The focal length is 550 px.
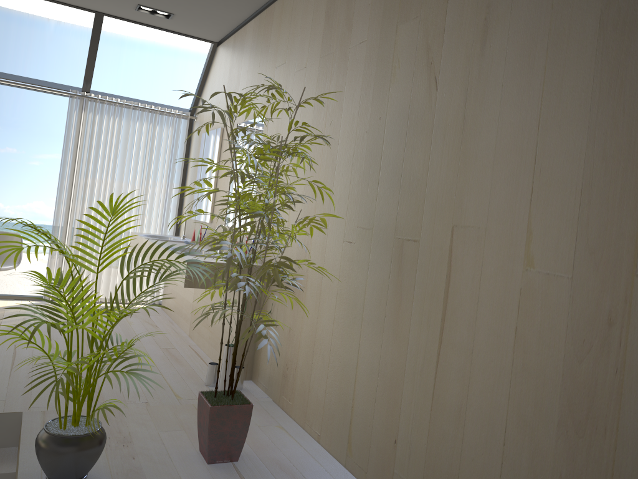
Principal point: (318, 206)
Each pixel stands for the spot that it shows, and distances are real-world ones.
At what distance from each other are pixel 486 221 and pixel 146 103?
4.74m

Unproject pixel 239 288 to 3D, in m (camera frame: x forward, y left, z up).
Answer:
(2.46, 0.35, -0.37)

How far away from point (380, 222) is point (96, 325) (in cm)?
131

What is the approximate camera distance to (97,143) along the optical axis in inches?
219

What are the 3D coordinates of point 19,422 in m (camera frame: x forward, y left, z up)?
(2.74, 1.49, -1.07)

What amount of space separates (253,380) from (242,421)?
48.6 inches

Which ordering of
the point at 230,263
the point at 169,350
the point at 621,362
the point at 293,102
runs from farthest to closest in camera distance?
the point at 169,350 → the point at 293,102 → the point at 230,263 → the point at 621,362

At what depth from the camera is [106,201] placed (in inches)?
221

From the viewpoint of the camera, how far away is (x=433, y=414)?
2.08 metres

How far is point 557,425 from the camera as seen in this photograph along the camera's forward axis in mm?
1598

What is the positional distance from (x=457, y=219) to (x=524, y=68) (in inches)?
23.1

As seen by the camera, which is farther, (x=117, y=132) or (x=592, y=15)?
(x=117, y=132)

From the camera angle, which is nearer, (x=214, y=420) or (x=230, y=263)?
(x=230, y=263)

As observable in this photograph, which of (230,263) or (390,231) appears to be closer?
(230,263)

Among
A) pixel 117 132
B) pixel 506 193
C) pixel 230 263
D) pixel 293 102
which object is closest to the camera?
pixel 506 193

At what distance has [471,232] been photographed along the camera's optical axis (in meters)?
2.01

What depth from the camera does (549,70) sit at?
70.1 inches

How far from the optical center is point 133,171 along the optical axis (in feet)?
18.8

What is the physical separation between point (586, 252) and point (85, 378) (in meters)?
2.04

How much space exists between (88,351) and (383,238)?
2.56 meters

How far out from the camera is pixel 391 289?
241cm

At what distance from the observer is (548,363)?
5.42ft

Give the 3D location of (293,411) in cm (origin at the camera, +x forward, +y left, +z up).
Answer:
(310, 14, -115)
